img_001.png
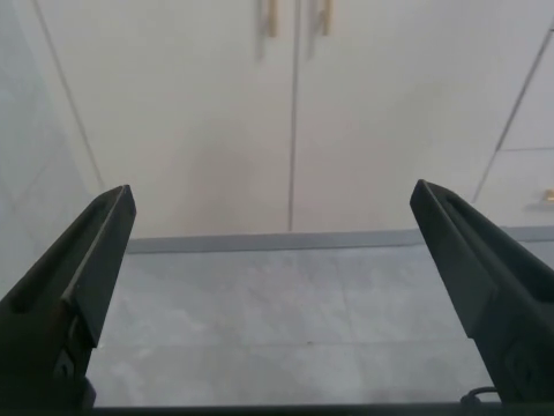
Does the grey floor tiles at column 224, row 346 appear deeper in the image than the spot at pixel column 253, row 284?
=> No
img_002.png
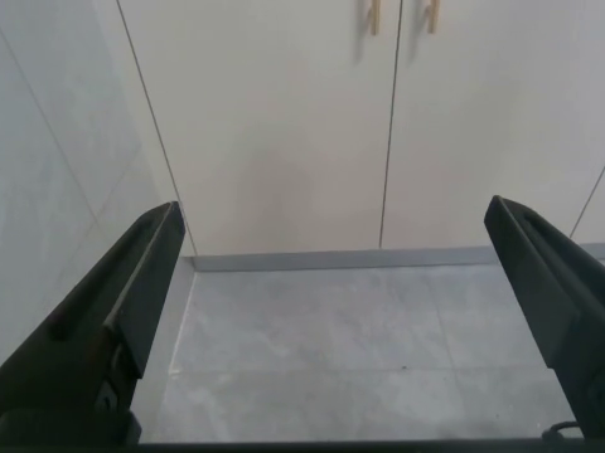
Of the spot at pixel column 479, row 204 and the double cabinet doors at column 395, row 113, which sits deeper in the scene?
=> The spot at pixel column 479, row 204
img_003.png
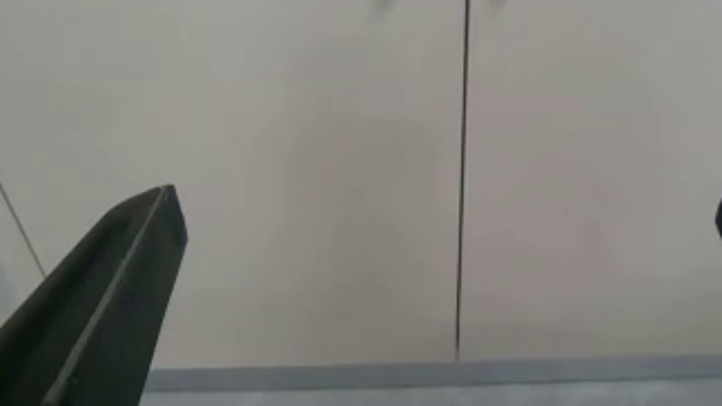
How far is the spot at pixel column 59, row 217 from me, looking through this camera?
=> Roughly 64.3cm
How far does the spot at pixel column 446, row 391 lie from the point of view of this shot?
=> Roughly 88.4cm
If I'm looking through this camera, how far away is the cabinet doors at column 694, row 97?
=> Roughly 55.9cm
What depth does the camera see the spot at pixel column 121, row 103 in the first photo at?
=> Roughly 64.1cm
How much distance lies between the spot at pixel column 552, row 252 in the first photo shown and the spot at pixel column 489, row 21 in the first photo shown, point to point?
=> Roughly 66.8cm
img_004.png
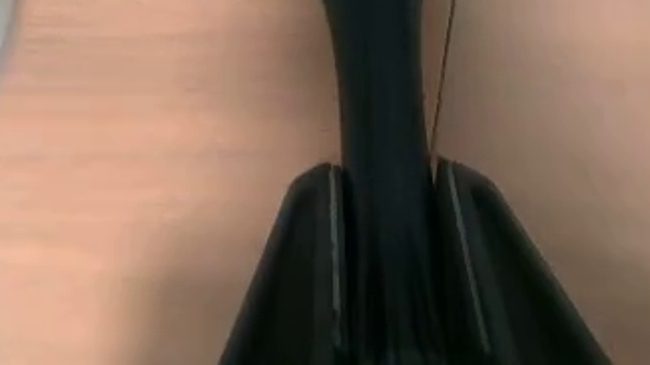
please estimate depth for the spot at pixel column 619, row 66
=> Roughly 14.5cm
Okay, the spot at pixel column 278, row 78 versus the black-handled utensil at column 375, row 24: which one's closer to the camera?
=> The black-handled utensil at column 375, row 24
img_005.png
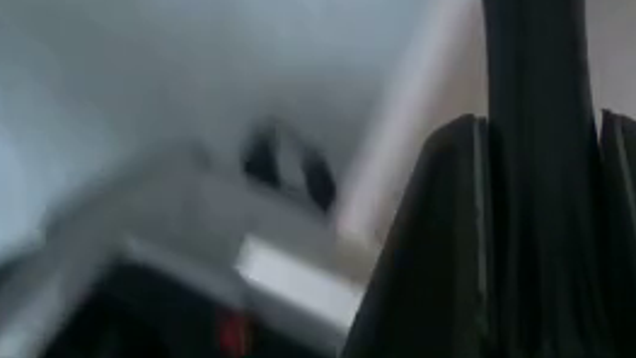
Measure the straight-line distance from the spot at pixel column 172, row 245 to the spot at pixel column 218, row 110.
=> Roughly 27.5cm
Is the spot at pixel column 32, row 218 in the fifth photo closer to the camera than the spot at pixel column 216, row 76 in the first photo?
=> No
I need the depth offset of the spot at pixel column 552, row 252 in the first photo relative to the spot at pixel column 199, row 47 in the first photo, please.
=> Roughly 40.6cm
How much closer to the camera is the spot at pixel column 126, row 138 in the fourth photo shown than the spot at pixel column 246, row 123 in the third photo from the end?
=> 42.6cm
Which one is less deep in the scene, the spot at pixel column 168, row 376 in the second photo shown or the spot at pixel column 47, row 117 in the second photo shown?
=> The spot at pixel column 47, row 117 in the second photo shown
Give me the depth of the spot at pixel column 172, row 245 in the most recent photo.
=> Roughly 76.3cm
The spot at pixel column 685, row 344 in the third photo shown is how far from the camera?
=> Roughly 75.7cm
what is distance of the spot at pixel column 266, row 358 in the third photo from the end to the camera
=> Roughly 77.2cm
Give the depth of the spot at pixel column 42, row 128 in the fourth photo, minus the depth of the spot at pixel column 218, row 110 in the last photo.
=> -84.1cm
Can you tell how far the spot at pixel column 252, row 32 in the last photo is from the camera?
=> Roughly 99.3cm
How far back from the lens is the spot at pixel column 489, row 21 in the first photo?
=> Roughly 61.2cm
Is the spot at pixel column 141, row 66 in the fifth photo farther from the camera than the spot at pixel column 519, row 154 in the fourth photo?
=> Yes
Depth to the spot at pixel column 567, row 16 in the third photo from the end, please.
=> Roughly 51.7cm
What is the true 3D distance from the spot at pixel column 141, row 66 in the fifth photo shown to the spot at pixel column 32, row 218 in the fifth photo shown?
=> Roughly 24.2cm
